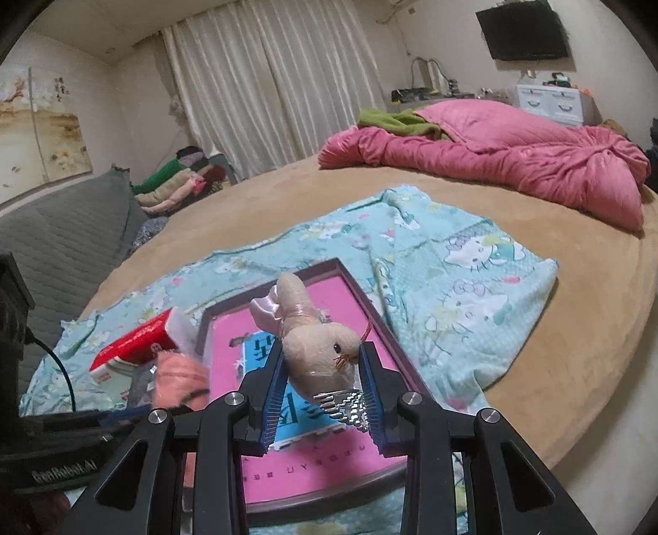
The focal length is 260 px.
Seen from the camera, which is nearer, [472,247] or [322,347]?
[322,347]

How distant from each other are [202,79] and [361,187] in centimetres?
257.2

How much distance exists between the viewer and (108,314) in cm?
56.8

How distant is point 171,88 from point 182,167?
135.4cm

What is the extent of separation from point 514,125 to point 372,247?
652 millimetres

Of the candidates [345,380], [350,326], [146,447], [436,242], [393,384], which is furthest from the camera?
[436,242]

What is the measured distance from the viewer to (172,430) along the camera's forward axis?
0.06 m

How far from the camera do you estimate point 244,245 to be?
2.113 feet

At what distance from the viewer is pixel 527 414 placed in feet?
0.49

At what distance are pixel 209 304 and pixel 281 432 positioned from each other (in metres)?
0.32

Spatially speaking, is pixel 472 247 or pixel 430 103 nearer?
pixel 472 247

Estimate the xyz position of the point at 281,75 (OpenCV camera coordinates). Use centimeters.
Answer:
(-50.3, -208.7, 224.3)

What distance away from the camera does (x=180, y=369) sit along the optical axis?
145 mm

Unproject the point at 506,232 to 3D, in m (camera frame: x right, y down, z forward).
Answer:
(0.292, -0.062, 0.359)

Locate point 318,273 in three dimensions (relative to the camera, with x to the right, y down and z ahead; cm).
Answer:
(-1.6, 1.0, 39.5)

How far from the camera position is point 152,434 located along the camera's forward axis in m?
0.05

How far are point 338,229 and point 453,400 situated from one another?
424 mm

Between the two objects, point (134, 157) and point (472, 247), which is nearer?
point (472, 247)

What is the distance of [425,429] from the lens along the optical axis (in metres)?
0.06

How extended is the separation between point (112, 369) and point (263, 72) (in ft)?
9.80

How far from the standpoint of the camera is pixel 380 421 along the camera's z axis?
71 mm

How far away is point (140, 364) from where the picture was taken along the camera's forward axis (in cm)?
25.4

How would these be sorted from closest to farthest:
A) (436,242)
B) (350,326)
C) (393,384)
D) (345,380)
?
(393,384), (345,380), (350,326), (436,242)
